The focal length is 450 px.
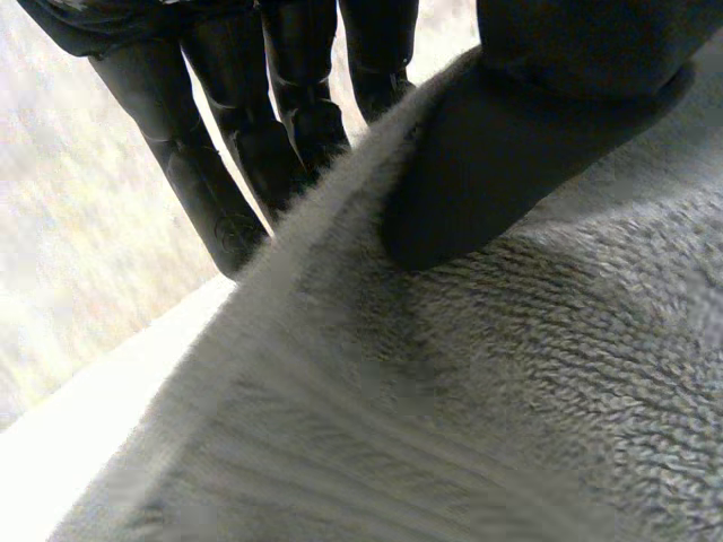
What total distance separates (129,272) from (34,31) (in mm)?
298

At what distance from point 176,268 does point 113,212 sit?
10.7 centimetres

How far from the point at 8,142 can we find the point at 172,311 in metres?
0.275

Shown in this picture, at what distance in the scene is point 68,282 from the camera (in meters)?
0.562

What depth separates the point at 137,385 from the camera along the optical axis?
1.567 feet

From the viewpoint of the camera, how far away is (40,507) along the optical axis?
366mm

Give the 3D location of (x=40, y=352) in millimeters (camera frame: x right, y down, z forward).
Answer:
(-410, 99, 558)

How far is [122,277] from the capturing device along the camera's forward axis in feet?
1.939

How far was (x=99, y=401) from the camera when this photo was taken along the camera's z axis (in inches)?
19.23

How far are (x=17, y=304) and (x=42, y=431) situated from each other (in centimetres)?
16.0

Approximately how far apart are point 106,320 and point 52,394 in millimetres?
114

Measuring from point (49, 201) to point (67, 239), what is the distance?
1.97 inches

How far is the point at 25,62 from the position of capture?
0.506m

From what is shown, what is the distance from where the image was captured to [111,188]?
568 millimetres

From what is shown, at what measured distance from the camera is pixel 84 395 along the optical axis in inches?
20.88

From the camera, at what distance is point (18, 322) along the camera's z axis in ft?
1.779

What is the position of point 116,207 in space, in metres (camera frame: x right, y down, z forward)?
(-0.320, -0.088, 0.574)

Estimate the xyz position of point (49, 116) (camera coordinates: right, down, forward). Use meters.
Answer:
(-0.374, -0.189, 0.524)
